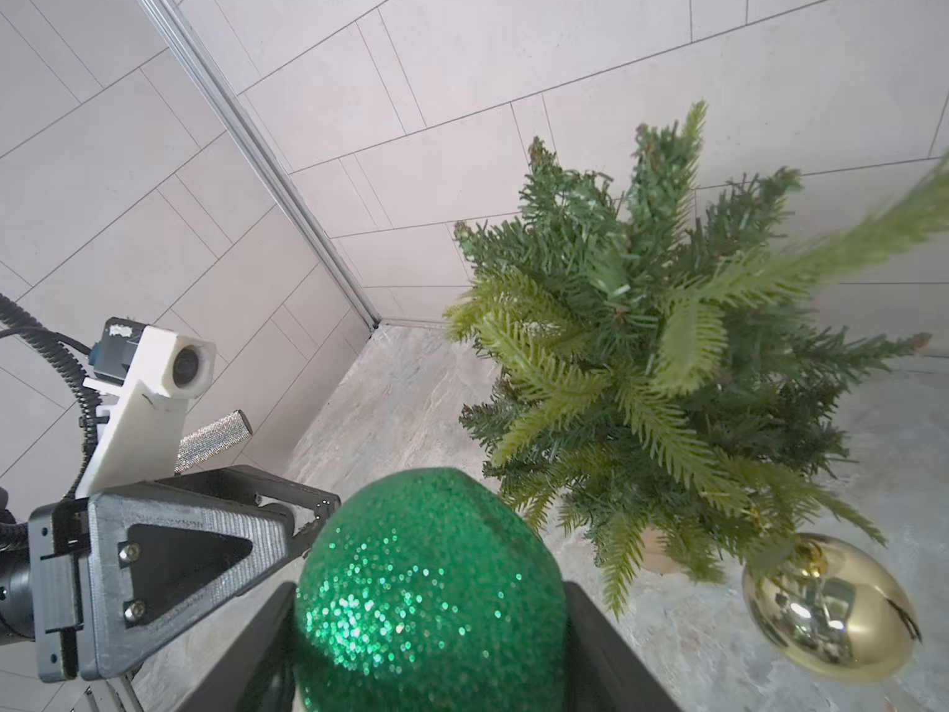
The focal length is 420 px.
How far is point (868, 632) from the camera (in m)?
0.174
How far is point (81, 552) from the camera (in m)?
0.172
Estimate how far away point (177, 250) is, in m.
0.679
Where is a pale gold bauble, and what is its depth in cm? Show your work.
Pixel: (829, 605)
Endpoints: (786, 655), (878, 563)
Size in the image = √((878 − 786)² + (655 − 563)²) = 130 px
True size ≈ 5.6 cm
Depth = focal length × true size ÷ size in the image = 420 × 5.6 ÷ 130 = 18.1 cm
